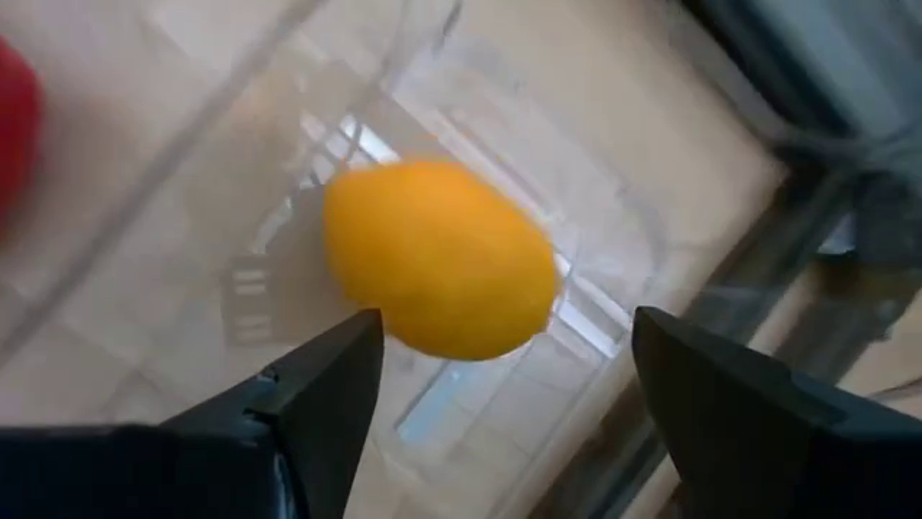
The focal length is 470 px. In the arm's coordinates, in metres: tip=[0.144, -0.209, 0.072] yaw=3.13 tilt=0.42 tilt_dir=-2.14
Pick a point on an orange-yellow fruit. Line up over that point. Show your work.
Orange-yellow fruit: at (438, 260)
Spot straight below the gripper: (480, 326)
Gap right in the picture ≈ -0.012 m
Gap up in the picture ≈ 0.019 m
Picture right, in the arm's axes = (cos(yaw), sin(yaw)) = (cos(3.13), sin(3.13)) = (-1.000, 0.012)
Picture up, in the arm's axes = (-sin(yaw), cos(yaw)) = (-0.012, -1.000)
Move = gap right × picture right + gap up × picture up = -0.012 × (-1.000, 0.012) + 0.019 × (-0.012, -1.000) = (0.012, -0.019) m
New position = tip + move = (0.144, -0.209) + (0.012, -0.019) = (0.156, -0.228) m
Length of the move = √(0.012² + (-0.019)²) = 0.022 m
Lined up before the move (within 0.02 m)? 0.022 ≥ 0.02, so no
